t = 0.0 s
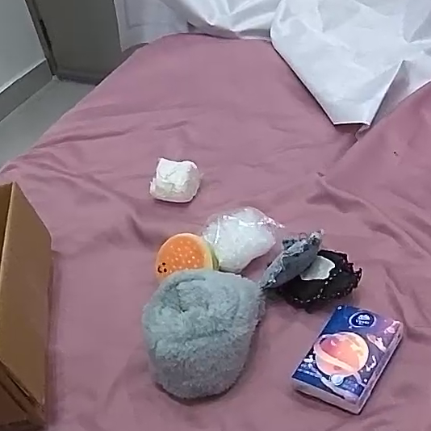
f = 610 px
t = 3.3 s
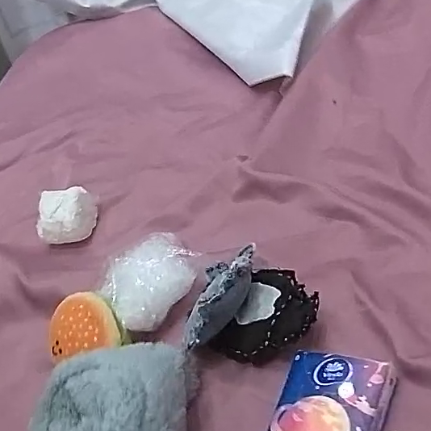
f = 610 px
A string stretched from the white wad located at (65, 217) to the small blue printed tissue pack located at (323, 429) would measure 10in.
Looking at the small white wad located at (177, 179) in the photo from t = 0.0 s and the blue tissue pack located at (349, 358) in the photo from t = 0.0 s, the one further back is the small white wad.
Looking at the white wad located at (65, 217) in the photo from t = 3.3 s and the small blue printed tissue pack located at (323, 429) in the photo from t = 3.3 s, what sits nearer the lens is the small blue printed tissue pack.
